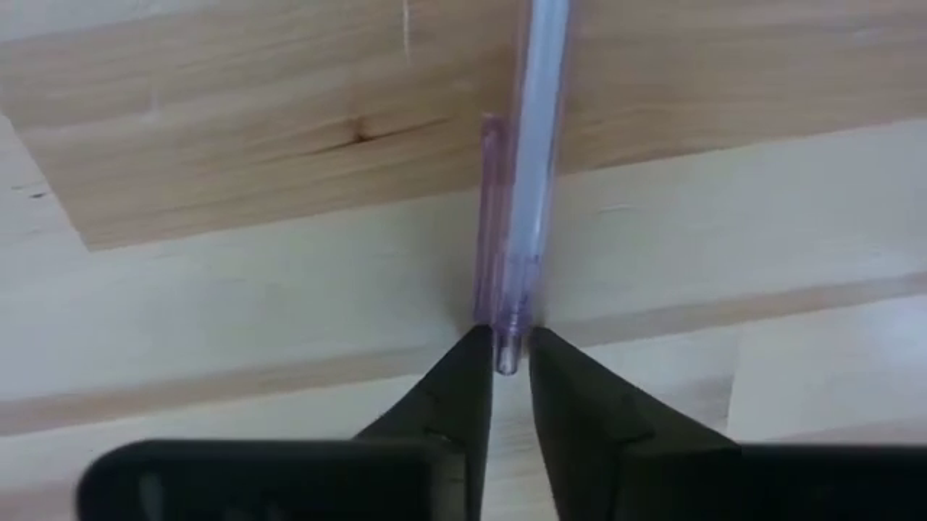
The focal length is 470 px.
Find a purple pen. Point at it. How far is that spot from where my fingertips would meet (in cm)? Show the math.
Where the fingertips would meet: at (511, 343), depth ≈ 10.9 cm
Purple pen: at (519, 139), depth ≈ 8.7 cm
Forward = object depth - fingertip depth = 8.7 - 10.9 = -2.2 cm
Right of the fingertips ≈ -0.1 cm
Down from the fingertips ≈ -4.1 cm
Distance = √(forward² + right² + down²) = √((-2.2)² + (-0.1)² + (-4.1)²) = 4.7 cm
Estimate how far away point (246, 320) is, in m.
0.10
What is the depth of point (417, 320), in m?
0.10
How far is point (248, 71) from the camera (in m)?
0.08
